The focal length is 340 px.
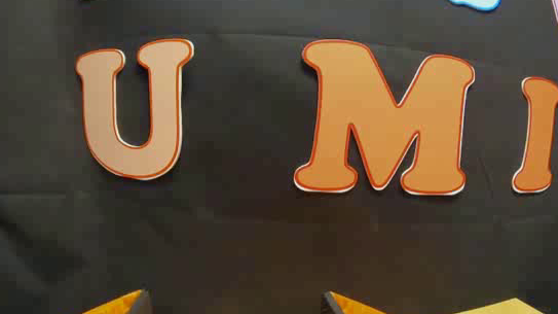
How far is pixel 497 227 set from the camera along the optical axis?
0.597 metres

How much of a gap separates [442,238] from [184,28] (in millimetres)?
714

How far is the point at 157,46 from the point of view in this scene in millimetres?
586

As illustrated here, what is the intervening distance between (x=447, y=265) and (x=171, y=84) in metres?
0.718

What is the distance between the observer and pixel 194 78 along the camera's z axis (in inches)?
23.57

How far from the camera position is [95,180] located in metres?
0.632

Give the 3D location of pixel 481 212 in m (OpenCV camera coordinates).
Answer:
(0.432, 0.131, 0.594)

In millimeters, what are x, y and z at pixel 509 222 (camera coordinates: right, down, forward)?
(524, 164, 595)

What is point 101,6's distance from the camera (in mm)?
588

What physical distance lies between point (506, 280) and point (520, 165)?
1.059 feet

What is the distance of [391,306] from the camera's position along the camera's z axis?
654mm

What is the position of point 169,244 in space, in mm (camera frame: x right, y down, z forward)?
(-228, 210, 641)

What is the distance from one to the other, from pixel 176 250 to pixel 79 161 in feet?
1.022

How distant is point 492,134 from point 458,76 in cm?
15.1

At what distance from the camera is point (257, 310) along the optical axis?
65.6cm

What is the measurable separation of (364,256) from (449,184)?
0.239m

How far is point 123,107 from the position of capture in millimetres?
616

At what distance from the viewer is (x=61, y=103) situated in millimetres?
610
